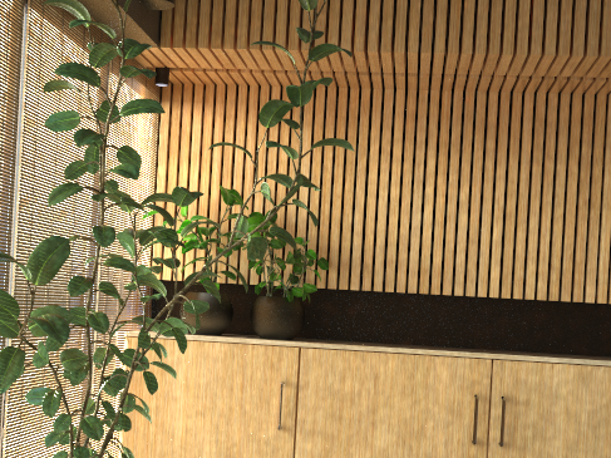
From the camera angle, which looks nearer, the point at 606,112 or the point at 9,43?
the point at 9,43

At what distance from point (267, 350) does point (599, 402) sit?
2124 millimetres

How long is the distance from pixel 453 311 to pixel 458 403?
100 cm

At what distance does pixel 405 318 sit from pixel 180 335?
9.52 ft

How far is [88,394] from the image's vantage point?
17.5ft

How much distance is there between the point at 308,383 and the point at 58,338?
293cm

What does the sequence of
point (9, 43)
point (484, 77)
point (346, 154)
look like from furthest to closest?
point (346, 154) → point (484, 77) → point (9, 43)

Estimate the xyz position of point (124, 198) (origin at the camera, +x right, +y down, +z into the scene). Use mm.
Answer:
(-847, -141, 5192)

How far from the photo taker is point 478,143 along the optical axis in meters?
7.87

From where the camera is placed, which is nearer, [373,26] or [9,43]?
[9,43]

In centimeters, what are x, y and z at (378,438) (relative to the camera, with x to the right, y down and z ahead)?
(47, 136, 719)

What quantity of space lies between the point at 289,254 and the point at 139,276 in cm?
174

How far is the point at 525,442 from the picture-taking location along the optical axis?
7097mm

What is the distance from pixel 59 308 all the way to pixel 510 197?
3.94 m

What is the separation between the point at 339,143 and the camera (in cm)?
537

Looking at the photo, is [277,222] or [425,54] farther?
[277,222]

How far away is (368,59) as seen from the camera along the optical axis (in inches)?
297

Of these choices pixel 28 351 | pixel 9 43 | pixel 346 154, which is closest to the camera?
pixel 9 43

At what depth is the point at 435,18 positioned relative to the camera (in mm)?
7159

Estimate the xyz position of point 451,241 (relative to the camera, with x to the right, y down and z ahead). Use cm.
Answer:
(101, 9, 784)

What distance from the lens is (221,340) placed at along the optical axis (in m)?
7.31

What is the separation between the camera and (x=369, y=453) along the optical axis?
718cm

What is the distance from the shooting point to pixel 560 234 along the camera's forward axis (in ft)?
25.5
